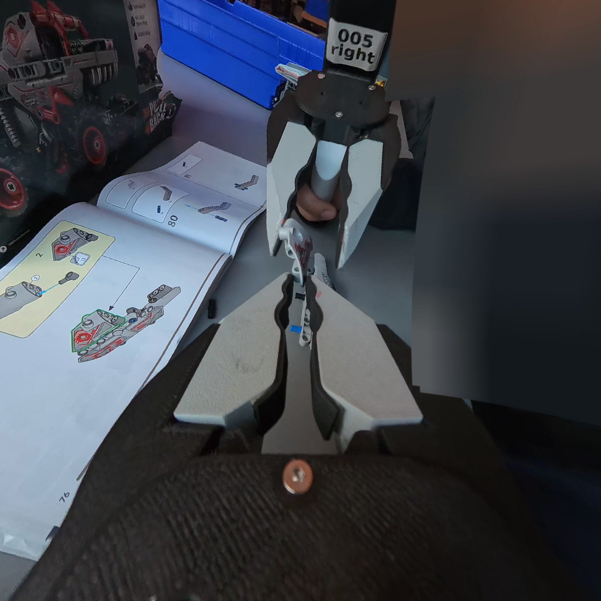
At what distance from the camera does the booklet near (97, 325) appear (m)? 0.161 m
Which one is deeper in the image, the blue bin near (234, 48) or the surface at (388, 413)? the blue bin near (234, 48)
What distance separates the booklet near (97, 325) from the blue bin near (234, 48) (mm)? 535 mm
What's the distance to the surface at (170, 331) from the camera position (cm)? 16.9 cm
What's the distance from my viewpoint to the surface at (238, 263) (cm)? 23.5 cm
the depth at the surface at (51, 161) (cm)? 18.2 cm
